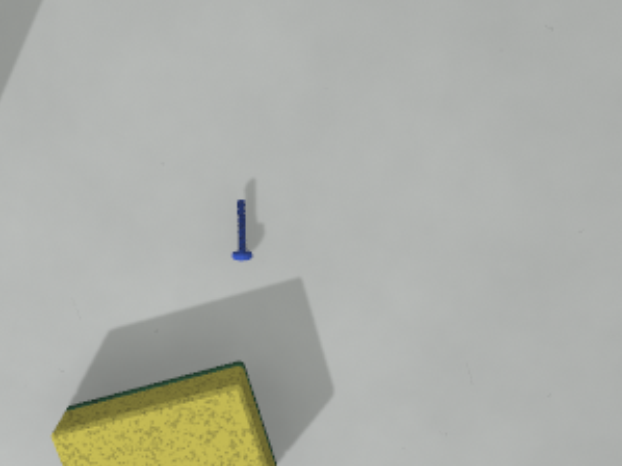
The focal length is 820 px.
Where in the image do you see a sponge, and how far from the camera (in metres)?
(165,446), 0.383 metres

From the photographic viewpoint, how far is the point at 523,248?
1.319ft

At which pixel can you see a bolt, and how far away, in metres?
(242, 234), 0.389 metres

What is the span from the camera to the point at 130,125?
0.382 metres

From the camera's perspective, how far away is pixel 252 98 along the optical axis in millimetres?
382

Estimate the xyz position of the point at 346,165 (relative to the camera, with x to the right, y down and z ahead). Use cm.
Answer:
(1.6, -3.1, 39.0)

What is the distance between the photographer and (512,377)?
417 millimetres

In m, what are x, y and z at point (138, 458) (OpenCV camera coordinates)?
(-0.084, 0.110, 0.384)

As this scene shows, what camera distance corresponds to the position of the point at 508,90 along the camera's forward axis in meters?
0.385

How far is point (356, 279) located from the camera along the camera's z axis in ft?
1.321

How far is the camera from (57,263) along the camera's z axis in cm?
39.5

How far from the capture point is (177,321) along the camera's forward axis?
40.4 cm
